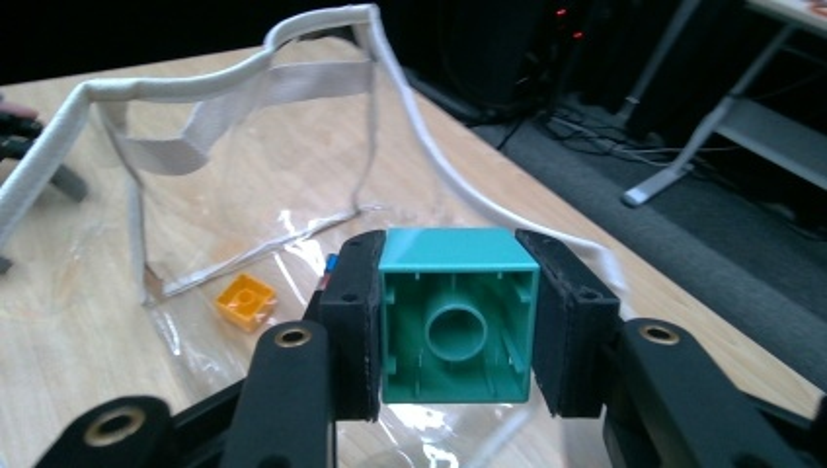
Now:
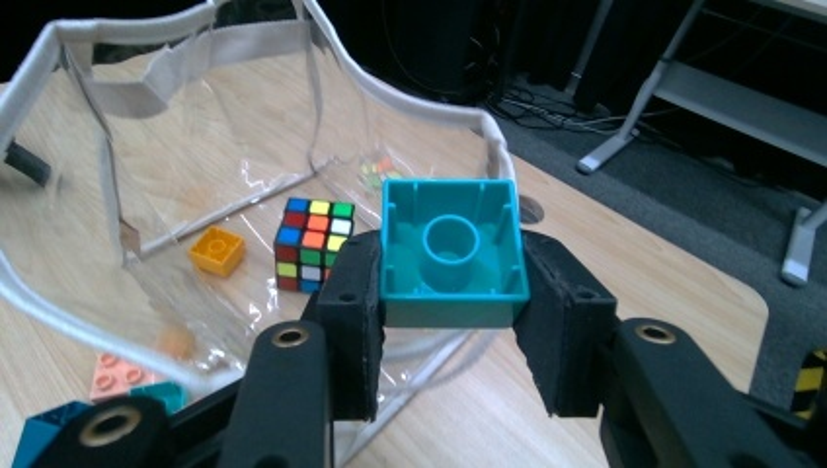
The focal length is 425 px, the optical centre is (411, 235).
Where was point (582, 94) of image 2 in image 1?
[636, 121]
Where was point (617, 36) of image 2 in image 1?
[682, 64]
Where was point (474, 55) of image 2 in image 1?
[528, 70]
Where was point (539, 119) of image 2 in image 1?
[586, 143]
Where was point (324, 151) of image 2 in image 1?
[373, 190]
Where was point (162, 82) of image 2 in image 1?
[206, 130]
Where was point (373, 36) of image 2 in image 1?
[426, 40]
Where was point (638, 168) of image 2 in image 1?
[688, 206]
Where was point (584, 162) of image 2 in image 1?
[630, 194]
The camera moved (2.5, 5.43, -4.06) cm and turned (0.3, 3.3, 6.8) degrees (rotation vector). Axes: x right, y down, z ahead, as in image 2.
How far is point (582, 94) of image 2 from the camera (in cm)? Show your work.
In image 1: (636, 121)
Lens distortion: small
Without the rotation = (636, 121) rotated by (-0.3, -3.3, -6.8) degrees = (591, 103)
Disparity in x = 591 - 582 = 9 px, too small to triangulate
Depth ≈ 203.8 cm
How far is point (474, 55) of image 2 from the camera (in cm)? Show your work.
In image 1: (528, 70)
Lens distortion: small
Without the rotation = (528, 70) rotated by (-0.3, -3.3, -6.8) degrees = (482, 64)
Disparity in y = 64 - 55 = 9 px, too small to triangulate
Depth ≈ 183.0 cm
